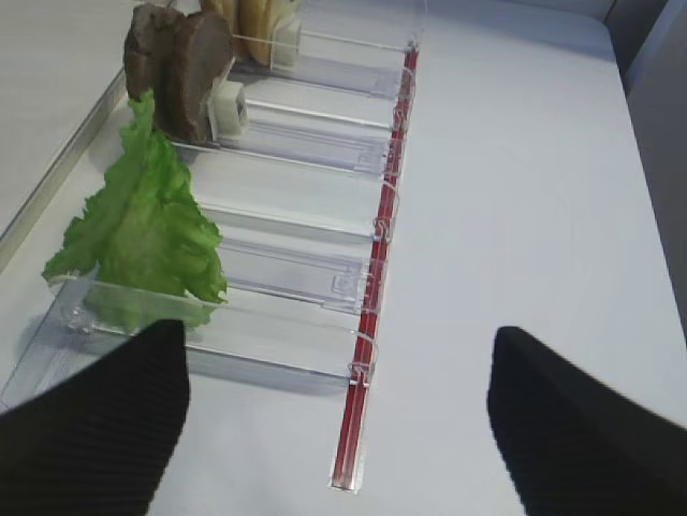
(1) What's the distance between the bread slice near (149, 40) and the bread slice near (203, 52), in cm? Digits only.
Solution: 3.2
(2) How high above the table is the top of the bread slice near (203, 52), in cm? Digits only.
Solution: 9.8
